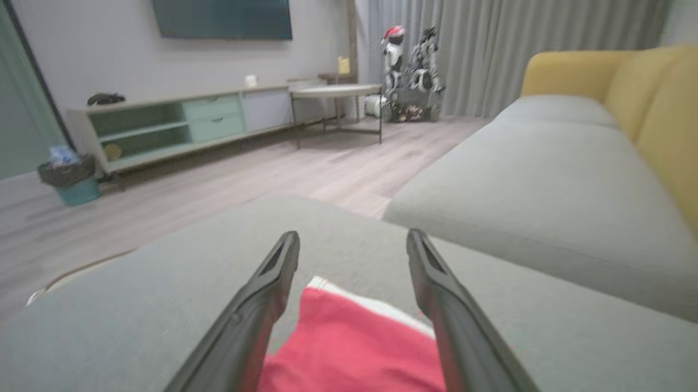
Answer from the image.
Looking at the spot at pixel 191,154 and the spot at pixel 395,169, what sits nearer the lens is the spot at pixel 395,169.
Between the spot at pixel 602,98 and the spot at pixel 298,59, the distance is 2.70m.
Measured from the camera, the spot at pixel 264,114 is 2.29m away.
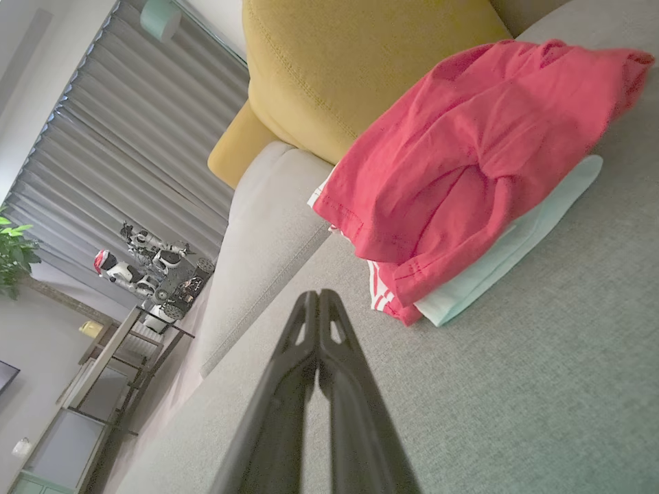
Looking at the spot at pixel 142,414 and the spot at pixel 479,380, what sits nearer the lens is the spot at pixel 479,380.
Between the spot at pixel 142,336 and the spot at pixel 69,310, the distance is 0.80m.
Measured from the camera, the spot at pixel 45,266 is 3.47m away.
